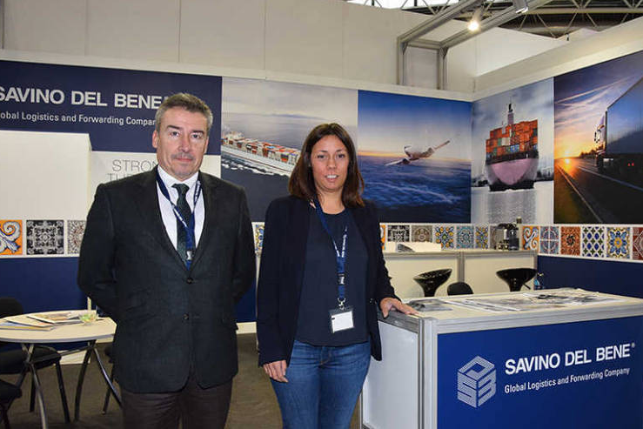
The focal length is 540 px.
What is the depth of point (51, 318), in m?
3.493
